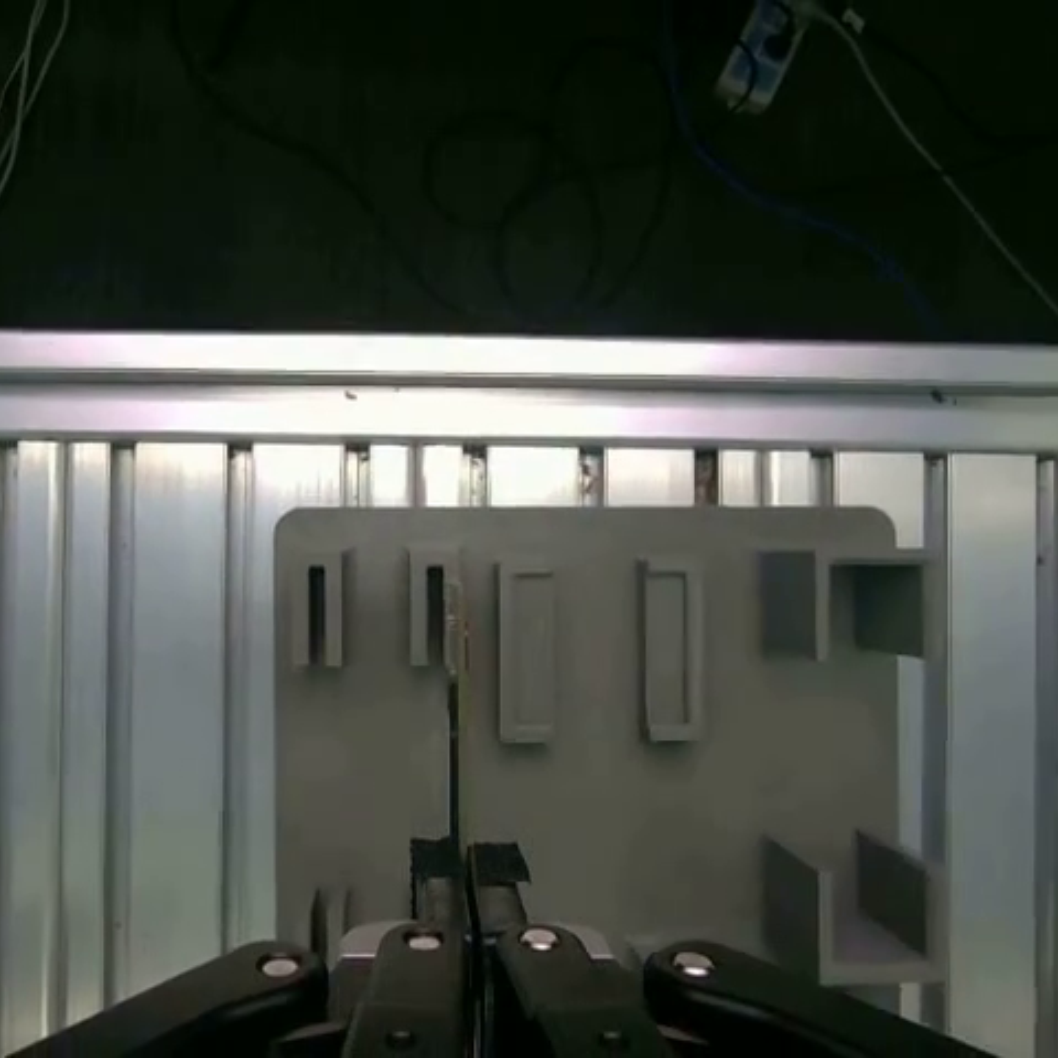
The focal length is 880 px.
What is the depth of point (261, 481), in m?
0.297
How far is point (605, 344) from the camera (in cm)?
29.8
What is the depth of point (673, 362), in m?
0.298
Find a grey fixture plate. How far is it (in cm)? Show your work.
Pixel: (682, 710)
Edges: (278, 747), (895, 747)
Apparent size = 895 - 278 = 617 px
True size ≈ 20.6 cm
Depth = focal length * true size / apparent size = 880 * 20.6 / 617 = 29.4 cm
